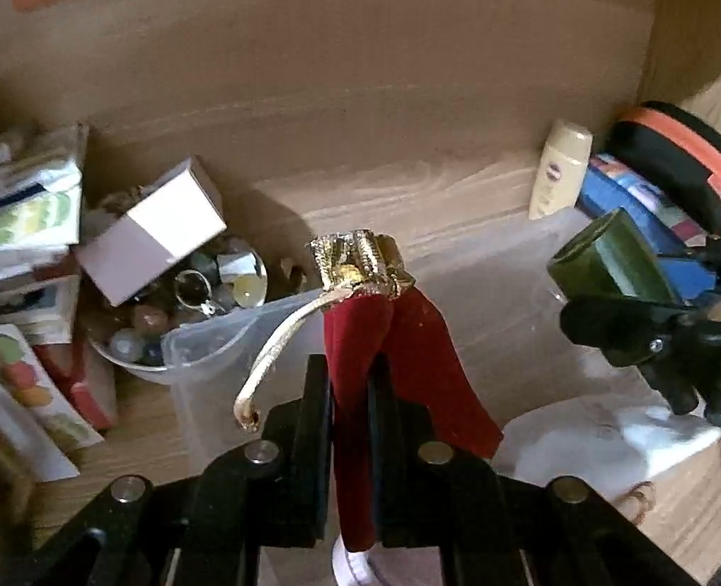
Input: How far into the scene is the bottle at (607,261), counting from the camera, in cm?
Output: 14.3 cm.
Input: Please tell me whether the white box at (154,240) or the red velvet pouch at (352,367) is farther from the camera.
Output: The white box.
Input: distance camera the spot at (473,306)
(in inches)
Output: 11.0 in.
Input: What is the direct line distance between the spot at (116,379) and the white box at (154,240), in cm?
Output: 11.3 cm.
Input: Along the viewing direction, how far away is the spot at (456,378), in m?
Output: 0.136 m.
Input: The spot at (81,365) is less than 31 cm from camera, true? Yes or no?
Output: Yes.
